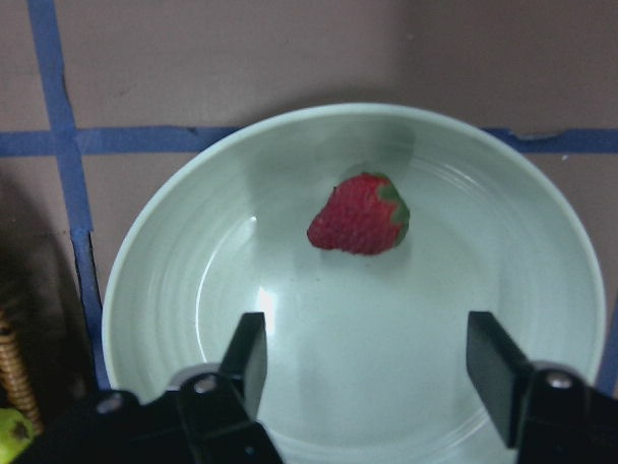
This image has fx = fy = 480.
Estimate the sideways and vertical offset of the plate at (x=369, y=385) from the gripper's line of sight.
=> Right 0.4 cm / down 4.8 cm.
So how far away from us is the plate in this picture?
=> 21.5 cm.
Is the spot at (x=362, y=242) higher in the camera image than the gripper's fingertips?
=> Yes.
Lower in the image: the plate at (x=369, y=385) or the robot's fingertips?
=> The plate at (x=369, y=385).
